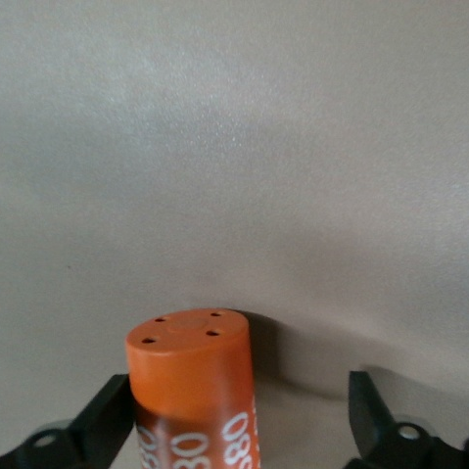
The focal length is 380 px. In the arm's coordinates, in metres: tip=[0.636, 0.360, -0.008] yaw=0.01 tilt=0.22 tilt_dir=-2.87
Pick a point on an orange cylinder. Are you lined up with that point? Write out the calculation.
Orange cylinder: pixel (191, 387)
Spot straight below the gripper: (242, 382)
Gap right in the picture ~ -0.005 m
Gap up in the picture ~ 0.021 m
Picture right, in the arm's axes = (cos(yaw), sin(yaw)) = (cos(0.01), sin(0.01)) = (1.000, 0.010)
Picture up, in the arm's axes = (-sin(yaw), cos(yaw)) = (-0.010, 1.000)
Move = gap right * picture right + gap up * picture up = -0.005 * (1.000, 0.010) + 0.021 * (-0.010, 1.000) = (-0.005, 0.021) m
Target = tip + move = (0.636, 0.360) + (-0.005, 0.021) = (0.631, 0.381) m
Distance to move = sqrt((-0.005)**2 + 0.021**2) = 0.022 m
Lined up (within 0.02 m)? 0.022 >= 0.02, so no
